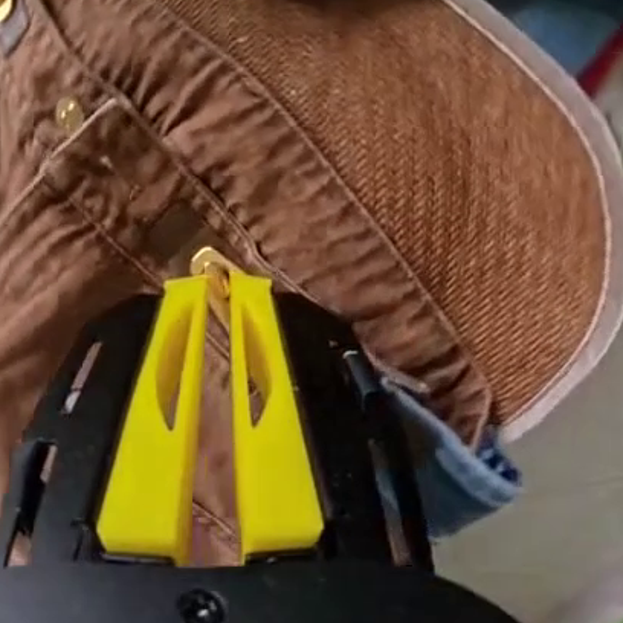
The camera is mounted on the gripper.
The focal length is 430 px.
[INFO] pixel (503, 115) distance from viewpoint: 23.3 cm
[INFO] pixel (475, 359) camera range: 27.4 cm
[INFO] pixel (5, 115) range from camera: 26.1 cm
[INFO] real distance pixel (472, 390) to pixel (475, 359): 2.0 cm
